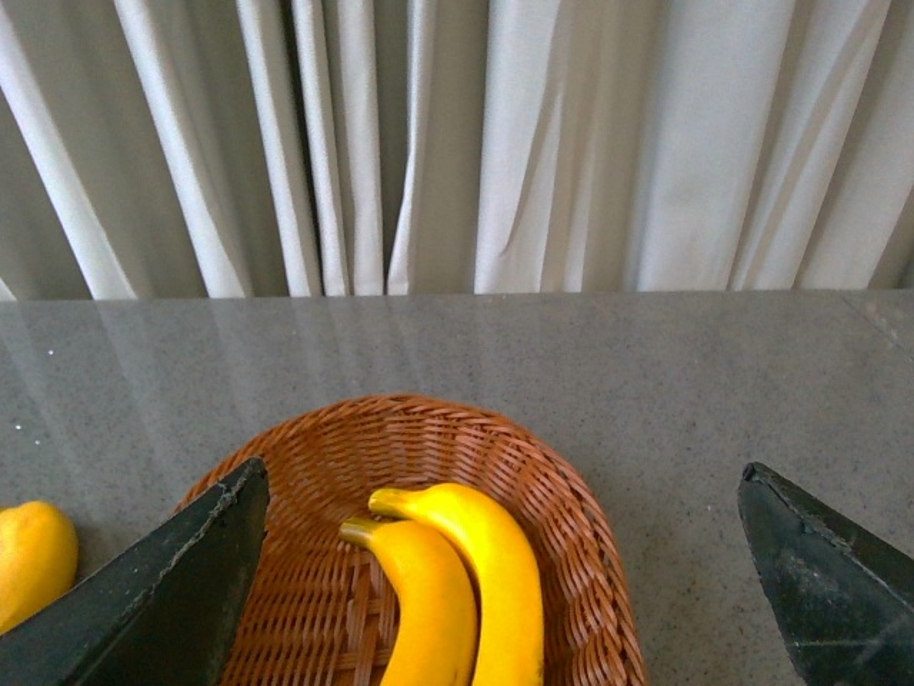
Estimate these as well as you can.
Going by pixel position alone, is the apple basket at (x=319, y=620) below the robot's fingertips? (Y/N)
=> Y
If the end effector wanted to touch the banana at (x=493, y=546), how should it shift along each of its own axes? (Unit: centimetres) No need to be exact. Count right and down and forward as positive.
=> (1, 17, 13)
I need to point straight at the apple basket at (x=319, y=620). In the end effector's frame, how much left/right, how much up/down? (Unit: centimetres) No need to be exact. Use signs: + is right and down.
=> (-8, 21)
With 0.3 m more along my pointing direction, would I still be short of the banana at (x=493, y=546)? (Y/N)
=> N
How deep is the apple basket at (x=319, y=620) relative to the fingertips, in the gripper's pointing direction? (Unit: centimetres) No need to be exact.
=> 12
